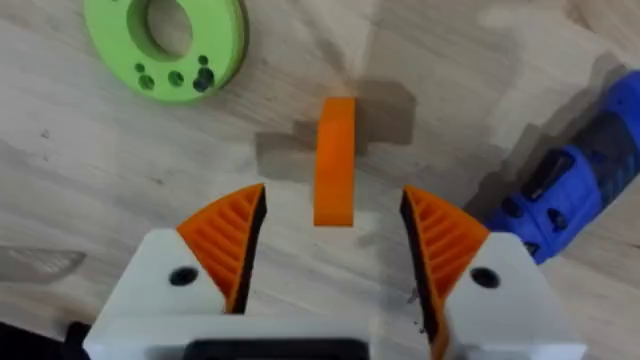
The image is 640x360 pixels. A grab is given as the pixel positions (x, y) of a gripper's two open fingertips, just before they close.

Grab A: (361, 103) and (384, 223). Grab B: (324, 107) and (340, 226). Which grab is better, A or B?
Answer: B

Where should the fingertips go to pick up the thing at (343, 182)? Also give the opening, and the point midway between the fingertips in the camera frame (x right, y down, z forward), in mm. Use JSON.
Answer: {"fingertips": [[297, 164], [373, 165]], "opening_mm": 41, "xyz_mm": [6, -5, 196]}

